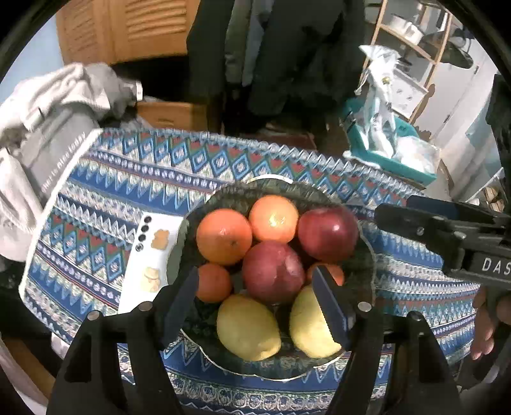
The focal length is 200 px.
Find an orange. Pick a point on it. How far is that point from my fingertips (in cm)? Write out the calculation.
Where the fingertips would meet: pixel (254, 266), depth ≈ 13.1 cm
Orange: pixel (224, 232), depth ≈ 20.9 cm
Forward = object depth − fingertip depth = 20.9 − 13.1 = 7.8 cm
Right of the fingertips ≈ -3.2 cm
Down from the fingertips ≈ -1.6 cm
Total distance = √(forward² + right² + down²) = √(7.8² + (-3.2)² + (-1.6)²) = 8.6 cm
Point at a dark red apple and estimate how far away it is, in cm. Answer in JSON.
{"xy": [327, 232], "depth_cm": 20.1}
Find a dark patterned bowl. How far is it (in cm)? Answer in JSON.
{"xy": [290, 363], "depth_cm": 18.5}
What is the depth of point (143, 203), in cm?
26.9
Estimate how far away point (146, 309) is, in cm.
6.9
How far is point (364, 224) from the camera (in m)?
0.271
